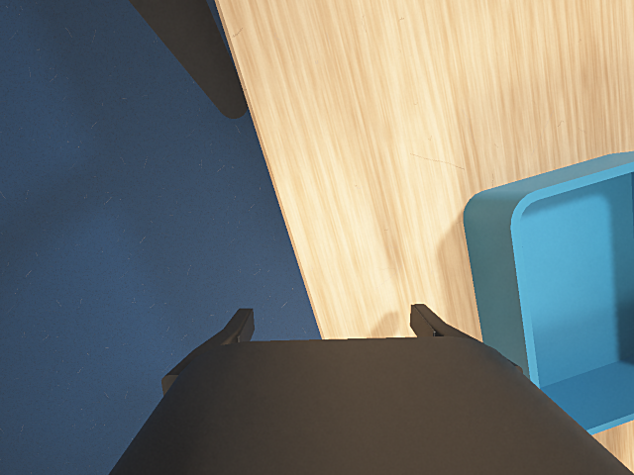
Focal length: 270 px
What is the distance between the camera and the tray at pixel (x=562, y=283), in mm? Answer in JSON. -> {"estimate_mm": 188}
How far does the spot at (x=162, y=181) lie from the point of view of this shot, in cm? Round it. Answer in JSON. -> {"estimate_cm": 80}
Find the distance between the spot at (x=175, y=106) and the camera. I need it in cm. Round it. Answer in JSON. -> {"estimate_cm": 77}
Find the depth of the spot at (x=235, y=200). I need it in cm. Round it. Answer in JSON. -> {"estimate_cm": 83}
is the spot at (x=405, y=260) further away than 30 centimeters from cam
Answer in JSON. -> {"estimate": false}
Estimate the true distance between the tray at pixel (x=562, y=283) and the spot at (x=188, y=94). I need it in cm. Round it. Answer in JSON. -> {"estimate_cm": 91}
